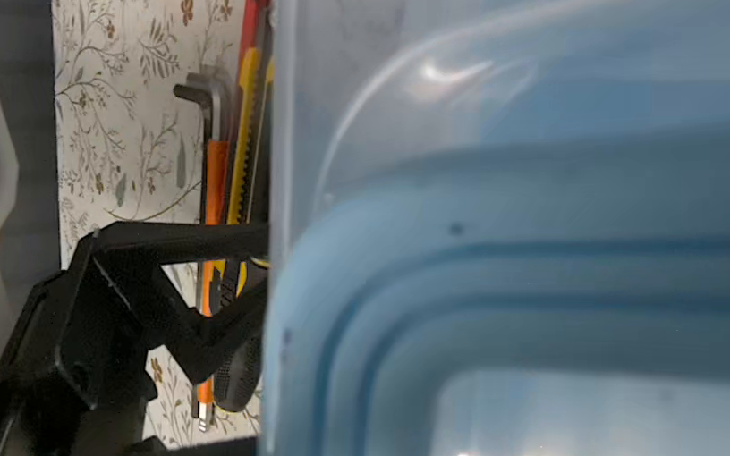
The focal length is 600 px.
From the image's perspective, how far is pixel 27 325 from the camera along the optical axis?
0.566 feet

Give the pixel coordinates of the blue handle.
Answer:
(321, 426)

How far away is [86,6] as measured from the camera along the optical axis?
18.41 inches

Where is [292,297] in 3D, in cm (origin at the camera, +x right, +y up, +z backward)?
(-0.8, -0.6, -5.9)

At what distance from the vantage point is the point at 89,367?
166 millimetres

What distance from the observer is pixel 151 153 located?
407mm

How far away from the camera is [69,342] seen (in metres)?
0.160

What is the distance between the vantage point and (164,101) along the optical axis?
385 millimetres

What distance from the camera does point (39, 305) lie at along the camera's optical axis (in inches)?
7.09

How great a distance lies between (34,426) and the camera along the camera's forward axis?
151 millimetres
